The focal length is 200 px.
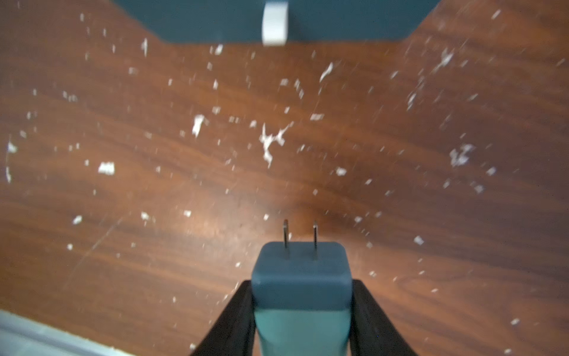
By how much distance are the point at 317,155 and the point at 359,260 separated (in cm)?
8.5

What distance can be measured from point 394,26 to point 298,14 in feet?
0.217

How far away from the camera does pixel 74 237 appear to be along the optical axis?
0.549 feet

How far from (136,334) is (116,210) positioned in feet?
0.328

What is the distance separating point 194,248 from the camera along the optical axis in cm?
16.5

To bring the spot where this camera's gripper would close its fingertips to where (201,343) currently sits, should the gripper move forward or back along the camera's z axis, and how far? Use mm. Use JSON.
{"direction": "back", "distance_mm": 34}

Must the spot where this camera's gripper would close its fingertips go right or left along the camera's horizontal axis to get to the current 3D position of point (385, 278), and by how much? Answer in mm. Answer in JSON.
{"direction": "right", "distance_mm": 71}

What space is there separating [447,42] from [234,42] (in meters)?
0.162

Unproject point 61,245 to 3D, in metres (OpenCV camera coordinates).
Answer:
(-0.193, 0.052, 0.168)

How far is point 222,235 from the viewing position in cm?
16.3

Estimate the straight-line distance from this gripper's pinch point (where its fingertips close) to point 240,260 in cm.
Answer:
8.4

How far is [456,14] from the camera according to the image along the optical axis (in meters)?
0.150

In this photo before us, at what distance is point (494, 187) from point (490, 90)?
70 millimetres

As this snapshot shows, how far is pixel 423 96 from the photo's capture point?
15.3 centimetres

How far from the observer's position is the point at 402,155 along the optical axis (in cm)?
15.6

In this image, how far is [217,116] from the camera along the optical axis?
0.521 feet

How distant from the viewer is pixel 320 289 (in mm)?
73

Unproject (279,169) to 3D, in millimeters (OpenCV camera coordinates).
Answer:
(-9, -7, 159)

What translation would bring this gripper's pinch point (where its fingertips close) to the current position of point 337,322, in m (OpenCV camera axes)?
(0.012, -0.001, -0.019)

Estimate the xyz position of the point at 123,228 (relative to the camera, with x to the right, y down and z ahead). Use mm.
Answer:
(-139, 39, 166)

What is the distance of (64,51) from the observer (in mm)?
160

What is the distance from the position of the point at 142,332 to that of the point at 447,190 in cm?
27.4
